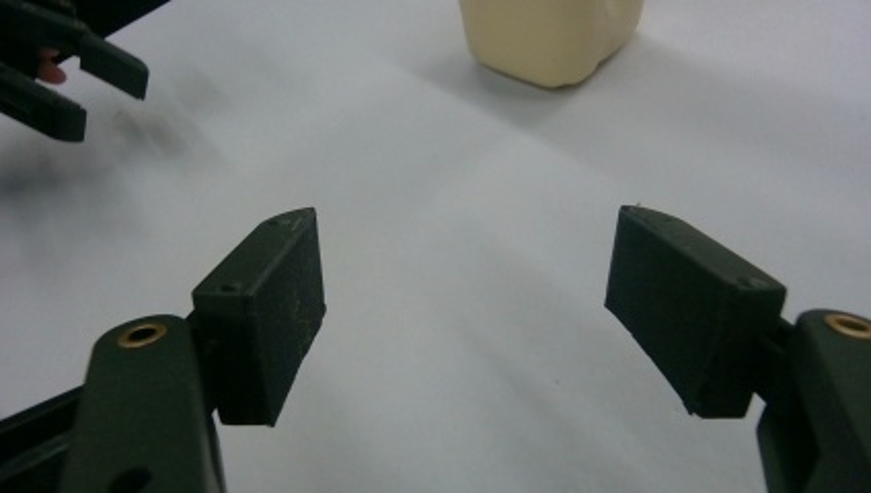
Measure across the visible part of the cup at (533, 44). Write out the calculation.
Actual size ≈ 8.7 cm
Edge pixels: (469, 44), (623, 44)
Size in the image = 623 − 469 = 154 px
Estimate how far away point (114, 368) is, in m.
0.061
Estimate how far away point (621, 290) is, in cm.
10.2
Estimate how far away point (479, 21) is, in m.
0.246
